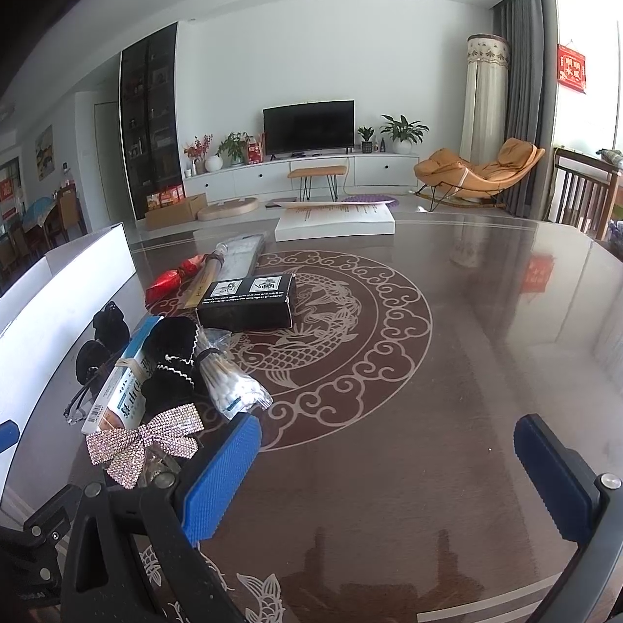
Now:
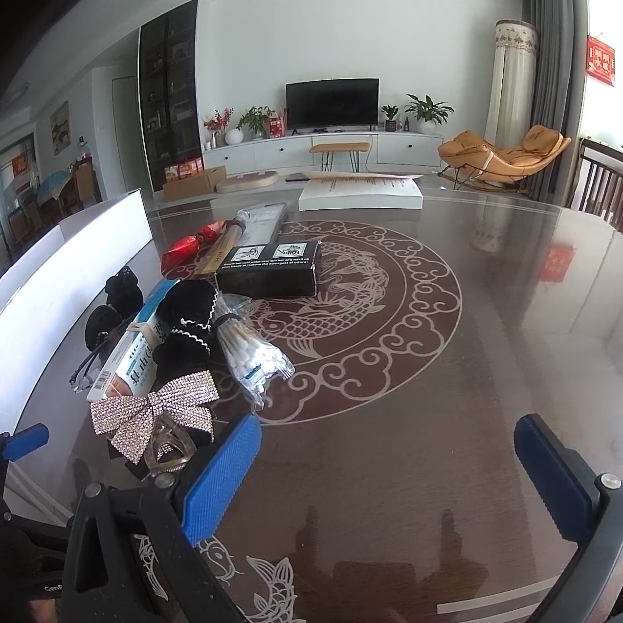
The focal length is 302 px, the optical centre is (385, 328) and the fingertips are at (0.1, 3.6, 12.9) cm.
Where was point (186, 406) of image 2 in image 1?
[174, 437]
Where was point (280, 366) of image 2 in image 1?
[259, 397]
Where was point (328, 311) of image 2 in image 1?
[304, 342]
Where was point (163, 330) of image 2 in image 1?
[150, 365]
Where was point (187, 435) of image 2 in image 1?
[176, 464]
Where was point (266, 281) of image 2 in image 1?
[244, 315]
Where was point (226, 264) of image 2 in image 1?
[206, 299]
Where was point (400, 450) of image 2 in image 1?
[375, 471]
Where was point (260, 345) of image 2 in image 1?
[240, 379]
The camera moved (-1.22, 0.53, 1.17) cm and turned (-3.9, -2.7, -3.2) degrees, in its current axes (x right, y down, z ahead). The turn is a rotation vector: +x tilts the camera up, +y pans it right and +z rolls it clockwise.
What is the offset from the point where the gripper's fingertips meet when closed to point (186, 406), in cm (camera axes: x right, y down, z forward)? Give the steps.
In image 1: (174, 437)
Lens distortion: too large to triangulate
Depth ≈ 14.8 cm
Right of the camera ≈ -12.0 cm
Down from the camera ≈ 4.7 cm
Offset = (right, down, depth) - fingertips = (-12.0, 4.7, 14.8) - (0.1, 3.6, 12.9) = (-12.1, 1.1, 1.9) cm
Would the fingertips close on that exact spot? no
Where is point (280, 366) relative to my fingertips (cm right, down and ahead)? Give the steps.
In image 1: (259, 397)
Lens distortion: small
Corrected for the turn = (259, 397) rotated by (3.9, 2.7, 3.2) degrees = (274, 368)
Parallax in x = 274 - 280 = -6 px, too small to triangulate
Depth ≈ 19.0 cm
Right of the camera ≈ -7.0 cm
Down from the camera ≈ 2.5 cm
Offset = (right, down, depth) - fingertips = (-7.0, 2.5, 19.0) - (0.1, 3.6, 12.9) = (-7.1, -1.1, 6.1) cm
Would the fingertips close on that exact spot? no
